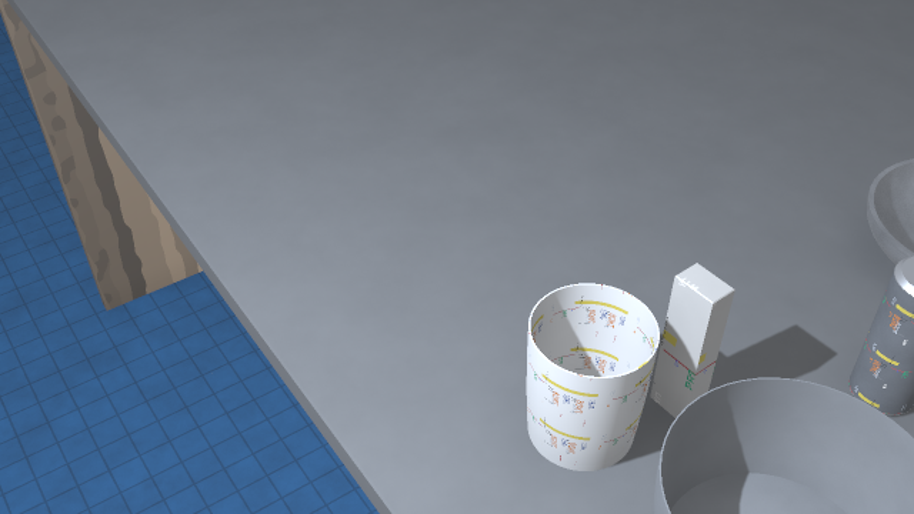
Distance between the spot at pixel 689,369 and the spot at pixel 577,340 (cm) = 9 centimeters
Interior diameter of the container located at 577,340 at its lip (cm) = 9 centimeters
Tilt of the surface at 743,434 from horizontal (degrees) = 82°
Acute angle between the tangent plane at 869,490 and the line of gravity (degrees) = 10°
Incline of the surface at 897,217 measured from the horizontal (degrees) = 36°
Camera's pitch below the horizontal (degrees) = 42°
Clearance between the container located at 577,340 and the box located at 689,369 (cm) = 2 centimeters
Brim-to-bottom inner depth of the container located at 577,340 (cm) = 11 centimeters
